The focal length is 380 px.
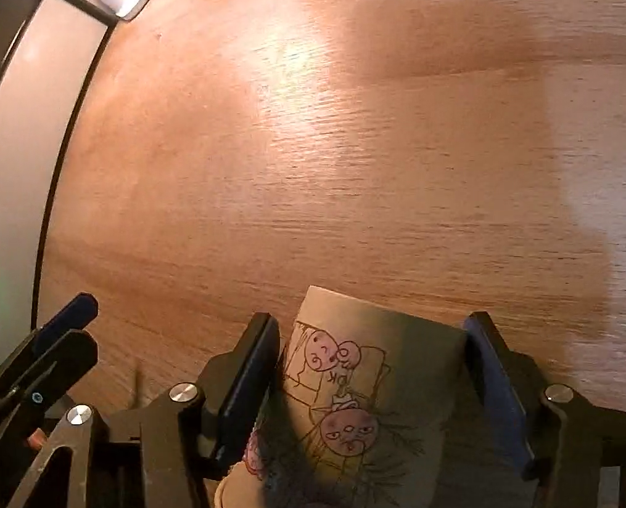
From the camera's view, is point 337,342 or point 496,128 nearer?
point 337,342

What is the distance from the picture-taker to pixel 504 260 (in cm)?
12.7

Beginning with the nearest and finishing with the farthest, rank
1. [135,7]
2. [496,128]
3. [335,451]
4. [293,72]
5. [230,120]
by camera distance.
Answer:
[335,451]
[496,128]
[293,72]
[230,120]
[135,7]

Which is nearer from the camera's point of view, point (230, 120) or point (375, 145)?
point (375, 145)

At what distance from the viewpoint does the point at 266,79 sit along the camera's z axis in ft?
0.695

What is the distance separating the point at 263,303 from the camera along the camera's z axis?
0.185 m

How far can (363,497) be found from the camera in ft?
0.281

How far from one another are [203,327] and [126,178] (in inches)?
6.27

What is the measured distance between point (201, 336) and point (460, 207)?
153 millimetres

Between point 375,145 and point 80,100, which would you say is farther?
point 80,100

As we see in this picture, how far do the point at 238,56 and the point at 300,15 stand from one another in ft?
0.170

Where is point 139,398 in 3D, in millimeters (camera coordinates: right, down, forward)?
(-125, 103, 237)

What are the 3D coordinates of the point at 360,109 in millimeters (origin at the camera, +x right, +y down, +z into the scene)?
(21, -69, 171)

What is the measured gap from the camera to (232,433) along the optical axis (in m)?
0.079

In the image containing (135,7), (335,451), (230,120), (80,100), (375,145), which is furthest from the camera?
(80,100)

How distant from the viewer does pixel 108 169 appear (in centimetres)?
31.4

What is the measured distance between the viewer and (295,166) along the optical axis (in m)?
0.187

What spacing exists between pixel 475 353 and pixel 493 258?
43mm

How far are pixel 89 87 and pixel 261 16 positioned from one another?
335 mm

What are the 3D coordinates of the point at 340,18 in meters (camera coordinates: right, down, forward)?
(0.012, -0.136, 0.189)

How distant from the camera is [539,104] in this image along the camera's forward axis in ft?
0.407

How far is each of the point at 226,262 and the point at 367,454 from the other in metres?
0.138

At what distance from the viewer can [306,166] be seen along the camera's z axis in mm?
183
